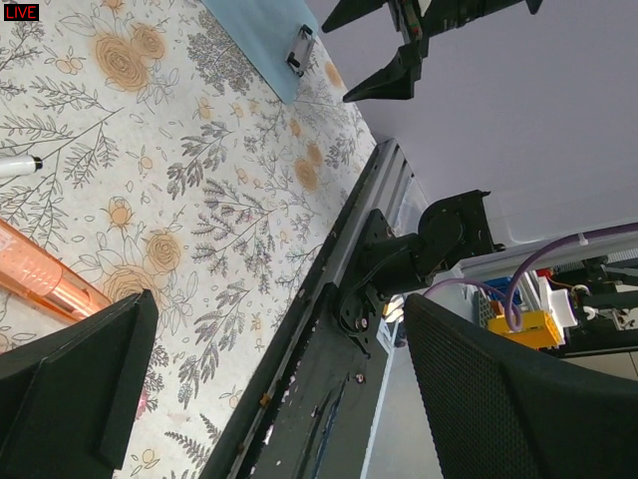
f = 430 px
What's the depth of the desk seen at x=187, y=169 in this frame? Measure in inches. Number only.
12.7

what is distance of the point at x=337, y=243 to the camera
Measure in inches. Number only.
19.1

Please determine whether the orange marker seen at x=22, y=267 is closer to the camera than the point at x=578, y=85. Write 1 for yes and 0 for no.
1

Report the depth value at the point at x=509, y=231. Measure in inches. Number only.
16.8

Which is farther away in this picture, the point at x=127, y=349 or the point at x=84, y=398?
point at x=127, y=349

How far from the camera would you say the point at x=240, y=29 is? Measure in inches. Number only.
17.5

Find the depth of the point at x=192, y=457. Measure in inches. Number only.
10.1

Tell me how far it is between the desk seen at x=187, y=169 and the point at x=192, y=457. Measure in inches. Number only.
7.9

